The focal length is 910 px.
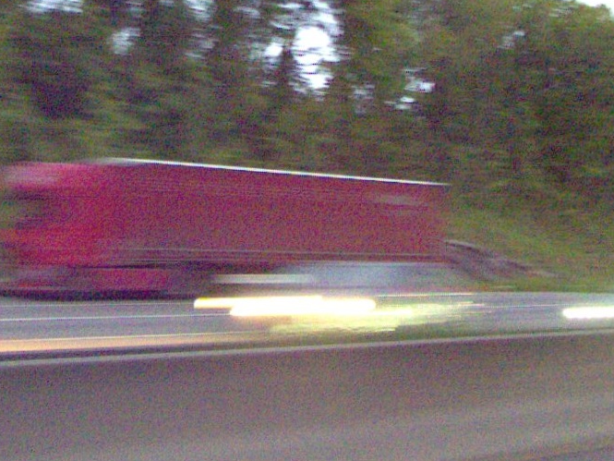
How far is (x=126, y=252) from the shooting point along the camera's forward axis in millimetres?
26132

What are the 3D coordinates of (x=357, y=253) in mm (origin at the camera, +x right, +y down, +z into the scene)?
(1608, 763, 32401)

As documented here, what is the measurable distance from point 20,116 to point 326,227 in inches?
948

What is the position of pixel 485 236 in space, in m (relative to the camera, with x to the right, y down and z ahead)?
(13.69, 0.51, 77.41)

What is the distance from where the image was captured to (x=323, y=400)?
584 cm

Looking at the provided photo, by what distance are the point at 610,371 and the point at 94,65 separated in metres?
54.9

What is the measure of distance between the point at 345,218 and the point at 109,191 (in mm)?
9278

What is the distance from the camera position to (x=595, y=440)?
741 cm

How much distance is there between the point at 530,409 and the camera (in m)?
7.13

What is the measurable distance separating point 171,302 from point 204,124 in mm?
40138

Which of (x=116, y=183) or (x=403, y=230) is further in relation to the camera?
(x=403, y=230)

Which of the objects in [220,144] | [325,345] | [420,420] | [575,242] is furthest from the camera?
[575,242]

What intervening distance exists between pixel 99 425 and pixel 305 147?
70.1 metres

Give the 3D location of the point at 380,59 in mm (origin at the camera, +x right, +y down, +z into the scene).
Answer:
(5786, -13652, 79010)

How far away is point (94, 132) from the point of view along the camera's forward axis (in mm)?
60275

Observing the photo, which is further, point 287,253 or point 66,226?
point 287,253

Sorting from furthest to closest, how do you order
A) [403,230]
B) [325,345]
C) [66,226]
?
[403,230]
[66,226]
[325,345]

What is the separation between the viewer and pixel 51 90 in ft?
209

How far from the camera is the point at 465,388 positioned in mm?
6701

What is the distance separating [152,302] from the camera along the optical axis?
2592cm

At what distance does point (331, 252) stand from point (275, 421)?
26.1m

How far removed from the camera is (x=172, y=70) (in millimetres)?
67950

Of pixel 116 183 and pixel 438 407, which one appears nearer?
pixel 438 407
